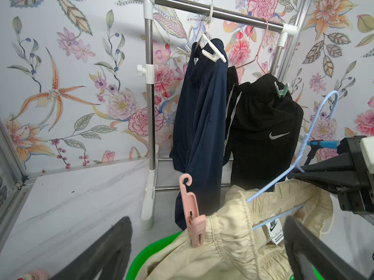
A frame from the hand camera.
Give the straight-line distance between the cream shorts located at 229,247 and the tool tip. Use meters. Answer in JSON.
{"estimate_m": 0.120}

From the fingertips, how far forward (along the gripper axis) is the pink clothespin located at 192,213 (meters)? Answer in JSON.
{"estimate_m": 0.063}

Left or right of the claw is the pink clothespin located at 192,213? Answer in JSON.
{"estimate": "left"}

